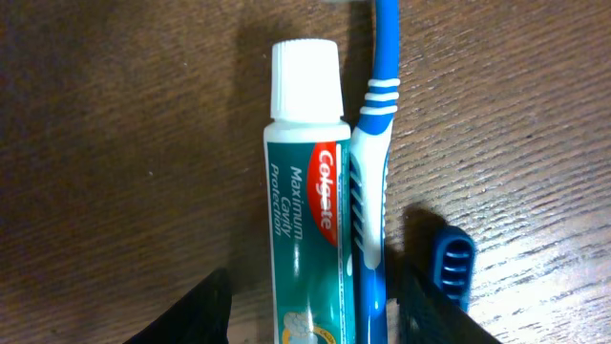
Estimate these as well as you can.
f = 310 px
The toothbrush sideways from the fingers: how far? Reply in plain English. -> The left/right displacement of the toothbrush relative to the tool tip is 1.8 cm to the right.
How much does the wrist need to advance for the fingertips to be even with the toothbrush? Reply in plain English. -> In the gripper's forward direction, the gap from the tips to the toothbrush measures 0.7 cm.
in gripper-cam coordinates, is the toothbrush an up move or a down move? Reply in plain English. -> For the jaws to point directly at the toothbrush, the camera frame direction is up.
